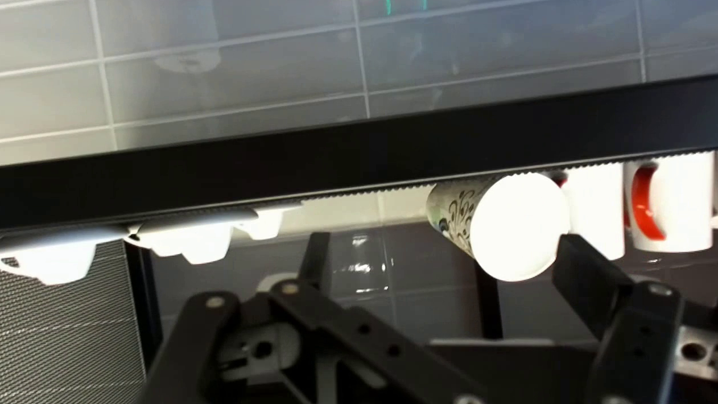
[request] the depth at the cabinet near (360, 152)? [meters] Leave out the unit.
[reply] 0.284
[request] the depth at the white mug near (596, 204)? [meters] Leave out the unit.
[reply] 0.442
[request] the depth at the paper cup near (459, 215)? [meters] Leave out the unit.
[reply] 0.348
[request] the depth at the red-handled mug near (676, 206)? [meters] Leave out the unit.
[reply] 0.443
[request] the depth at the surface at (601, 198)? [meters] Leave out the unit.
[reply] 0.442
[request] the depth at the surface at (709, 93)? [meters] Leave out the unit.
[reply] 0.265
